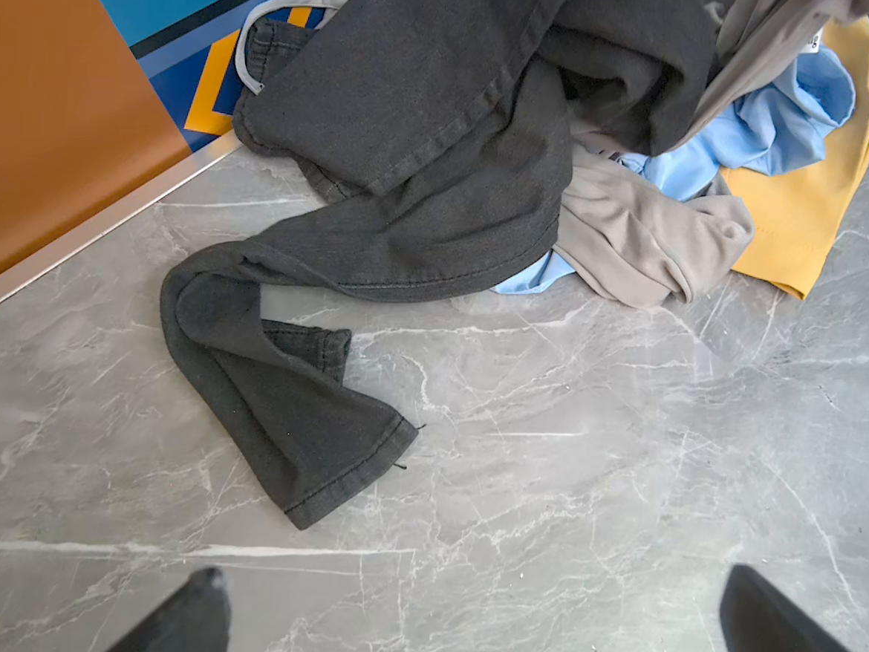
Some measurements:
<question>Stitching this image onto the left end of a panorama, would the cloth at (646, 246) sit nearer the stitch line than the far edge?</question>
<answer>Yes</answer>
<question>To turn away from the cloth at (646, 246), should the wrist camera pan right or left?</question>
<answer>Left</answer>
